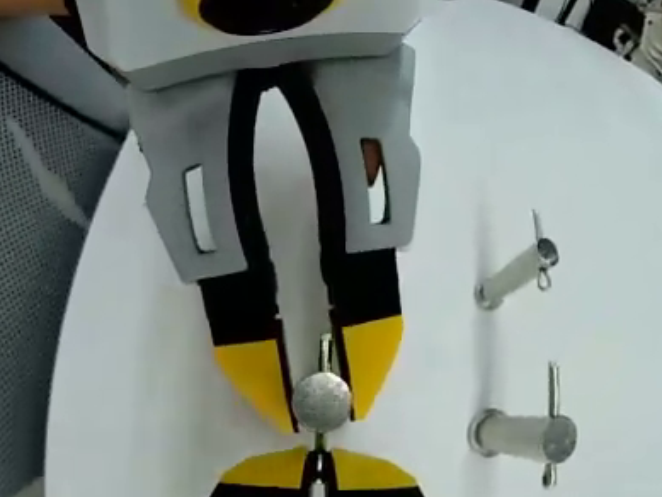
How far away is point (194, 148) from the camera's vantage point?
92mm

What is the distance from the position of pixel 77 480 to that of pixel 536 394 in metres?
0.262

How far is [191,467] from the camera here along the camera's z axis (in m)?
0.142

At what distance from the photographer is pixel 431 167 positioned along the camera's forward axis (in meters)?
0.224

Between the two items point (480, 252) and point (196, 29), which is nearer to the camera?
point (196, 29)

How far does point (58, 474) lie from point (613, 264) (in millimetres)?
388

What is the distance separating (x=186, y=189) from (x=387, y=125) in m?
0.060

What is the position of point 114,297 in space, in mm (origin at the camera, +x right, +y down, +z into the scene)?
(-121, 24, 176)

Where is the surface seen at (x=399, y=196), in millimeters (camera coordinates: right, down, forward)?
(20, -16, 105)

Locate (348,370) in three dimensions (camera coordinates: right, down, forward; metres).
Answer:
(0.006, 0.039, 0.112)

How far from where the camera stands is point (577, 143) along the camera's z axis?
0.253 metres

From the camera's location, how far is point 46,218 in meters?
0.183

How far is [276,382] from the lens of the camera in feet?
0.356

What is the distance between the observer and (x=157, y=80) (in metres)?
0.077

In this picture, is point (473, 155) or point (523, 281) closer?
point (523, 281)

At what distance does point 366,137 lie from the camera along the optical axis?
0.100 metres

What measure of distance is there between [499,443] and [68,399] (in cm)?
22.4

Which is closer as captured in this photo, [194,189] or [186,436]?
[186,436]

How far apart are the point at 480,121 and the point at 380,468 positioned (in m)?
0.248

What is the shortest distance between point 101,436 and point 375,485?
0.154m

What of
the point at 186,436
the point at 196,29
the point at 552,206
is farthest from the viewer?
the point at 552,206

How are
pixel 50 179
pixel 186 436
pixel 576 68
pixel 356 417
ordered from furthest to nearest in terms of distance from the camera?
pixel 576 68, pixel 50 179, pixel 186 436, pixel 356 417

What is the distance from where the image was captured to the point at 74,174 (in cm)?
20.0
